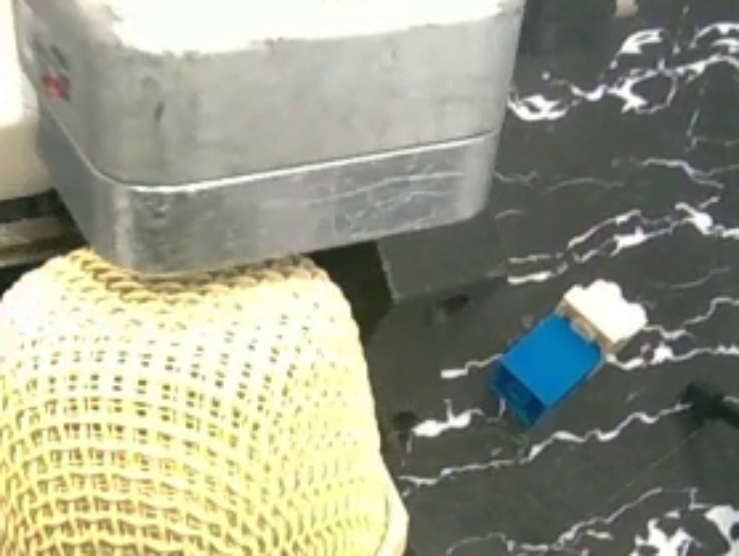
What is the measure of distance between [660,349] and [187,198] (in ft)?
1.594

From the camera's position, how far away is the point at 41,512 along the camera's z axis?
0.101 m

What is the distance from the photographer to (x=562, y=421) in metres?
0.531

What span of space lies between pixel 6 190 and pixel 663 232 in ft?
1.599

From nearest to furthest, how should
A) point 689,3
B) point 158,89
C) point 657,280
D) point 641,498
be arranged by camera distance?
point 158,89 → point 641,498 → point 657,280 → point 689,3

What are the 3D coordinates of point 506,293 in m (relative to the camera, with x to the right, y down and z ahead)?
(0.069, 0.009, 0.561)

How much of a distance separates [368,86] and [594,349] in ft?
1.415

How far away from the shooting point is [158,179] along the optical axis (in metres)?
0.096

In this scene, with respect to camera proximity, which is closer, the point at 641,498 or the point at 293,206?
the point at 293,206

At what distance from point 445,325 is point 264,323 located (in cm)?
45.1

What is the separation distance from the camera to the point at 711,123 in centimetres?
61.8

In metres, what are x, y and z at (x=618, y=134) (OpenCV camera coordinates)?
(0.132, -0.076, 0.611)

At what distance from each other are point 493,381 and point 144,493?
0.441 m

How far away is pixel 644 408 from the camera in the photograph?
538 millimetres

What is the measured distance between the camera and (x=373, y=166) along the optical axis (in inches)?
4.12

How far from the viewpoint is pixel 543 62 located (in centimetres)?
62.9

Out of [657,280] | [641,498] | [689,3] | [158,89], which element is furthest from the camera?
[689,3]

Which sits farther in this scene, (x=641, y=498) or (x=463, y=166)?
(x=641, y=498)

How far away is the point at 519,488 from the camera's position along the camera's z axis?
1.685 ft

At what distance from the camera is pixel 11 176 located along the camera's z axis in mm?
139

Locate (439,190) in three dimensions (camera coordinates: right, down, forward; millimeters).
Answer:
(7, -9, 111)
